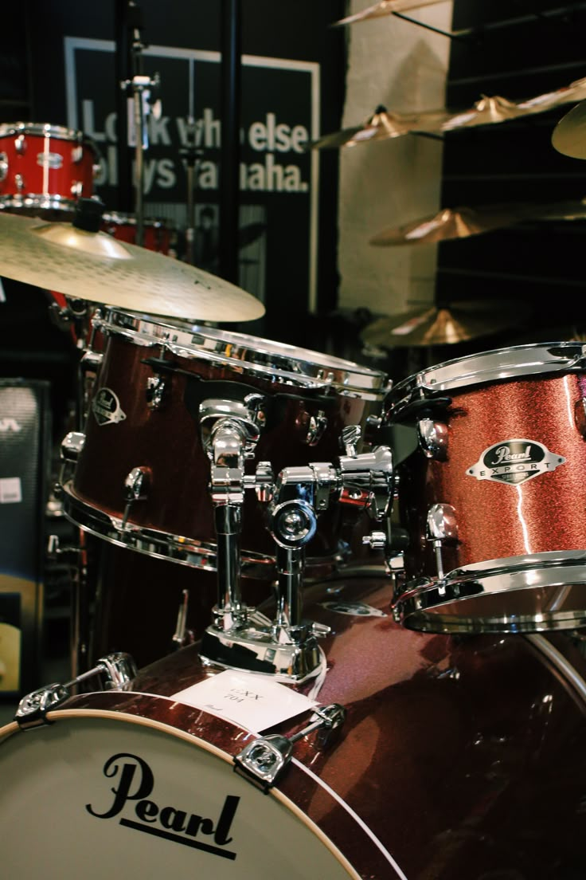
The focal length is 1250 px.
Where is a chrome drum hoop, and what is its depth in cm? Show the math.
Pixel: (247, 354)
Opposite edges: (94, 320), (387, 388)
Size in the image = √((387 - 94)² + (388 - 320)²) = 301 px
True size ≈ 33.3 cm
Depth = focal length · true size / size in the image = 1250 · 33.3 / 301 = 138.3 cm
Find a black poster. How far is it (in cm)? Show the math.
Pixel: (200, 127)
Opposite edges: (68, 37), (315, 248)
Size in the image = √((315 - 68)² + (248 - 37)²) = 325 px
True size ≈ 75.7 cm
Depth = focal length · true size / size in the image = 1250 · 75.7 / 325 = 291.2 cm
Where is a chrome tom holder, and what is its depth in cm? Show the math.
Pixel: (287, 532)
Opposite edges: (261, 398), (261, 673)
Size in the image = 673 - 398 = 275 px
True size ≈ 26.7 cm
Depth = focal length · true size / size in the image = 1250 · 26.7 / 275 = 121.4 cm
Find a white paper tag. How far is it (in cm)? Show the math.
Pixel: (245, 700)
Opposite edges: (173, 694), (312, 707)
Size in the image = √((312 - 173)² + (707 - 694)²) = 140 px
True size ≈ 12.8 cm
Depth = focal length · true size / size in the image = 1250 · 12.8 / 140 = 114.3 cm
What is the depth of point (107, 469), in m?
1.449
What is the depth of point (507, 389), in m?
1.179
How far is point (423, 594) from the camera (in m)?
1.195
